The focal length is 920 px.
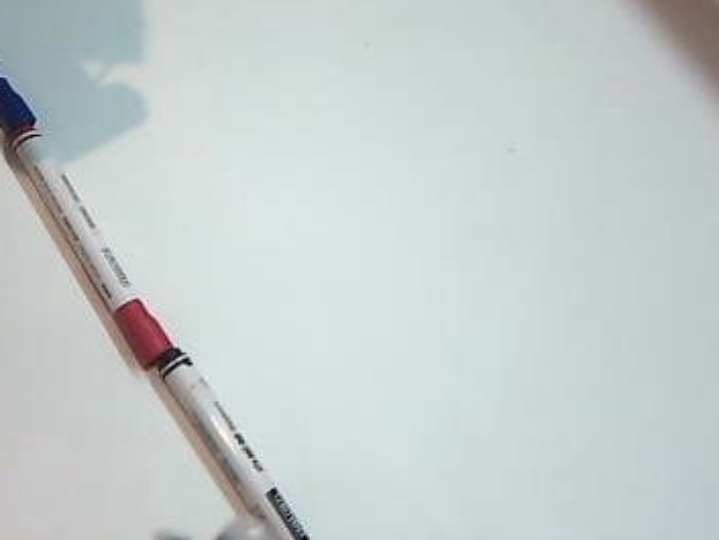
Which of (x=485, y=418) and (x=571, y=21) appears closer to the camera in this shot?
(x=485, y=418)

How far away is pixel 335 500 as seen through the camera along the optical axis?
0.46 m

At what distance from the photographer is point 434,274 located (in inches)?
21.37

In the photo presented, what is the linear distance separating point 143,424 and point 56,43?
0.754 feet

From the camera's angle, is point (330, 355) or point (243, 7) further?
point (243, 7)

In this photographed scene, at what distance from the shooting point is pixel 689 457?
55.0 cm

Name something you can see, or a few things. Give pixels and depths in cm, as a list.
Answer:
- black-capped marker (239,465): 44.0 cm

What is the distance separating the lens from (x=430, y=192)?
1.866 feet

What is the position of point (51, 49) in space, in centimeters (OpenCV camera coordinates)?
(-17.7, -12.6, 51.6)

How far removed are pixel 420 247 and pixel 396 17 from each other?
0.18 meters

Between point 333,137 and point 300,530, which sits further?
point 333,137

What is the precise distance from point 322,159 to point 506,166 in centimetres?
12.6

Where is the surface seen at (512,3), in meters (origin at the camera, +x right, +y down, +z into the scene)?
(0.112, -0.195, 0.673)

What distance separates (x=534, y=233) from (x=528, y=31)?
0.558ft

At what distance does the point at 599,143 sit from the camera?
0.64 metres

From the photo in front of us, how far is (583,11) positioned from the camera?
69.7 centimetres

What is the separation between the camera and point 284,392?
1.565ft

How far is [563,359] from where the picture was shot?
54.8 centimetres
